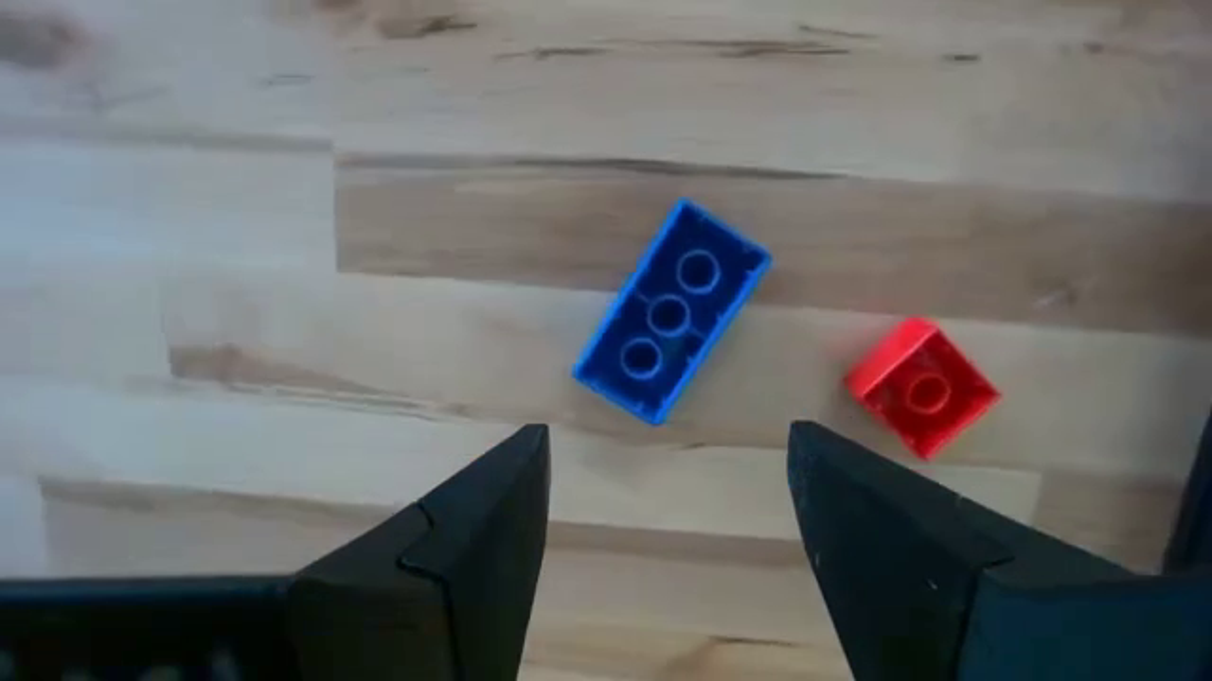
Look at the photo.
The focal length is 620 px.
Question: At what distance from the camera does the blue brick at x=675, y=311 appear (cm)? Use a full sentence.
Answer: The estimated depth of the blue brick at x=675, y=311 from the camera is 19.3 cm.

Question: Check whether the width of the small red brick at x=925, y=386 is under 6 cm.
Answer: Yes

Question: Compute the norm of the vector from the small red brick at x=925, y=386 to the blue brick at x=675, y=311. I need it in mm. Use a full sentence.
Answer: The vector from the small red brick at x=925, y=386 to the blue brick at x=675, y=311 has a length of 82 mm.

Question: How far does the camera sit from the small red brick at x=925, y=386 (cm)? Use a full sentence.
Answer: The range from the camera to the small red brick at x=925, y=386 is 19.3 cm.

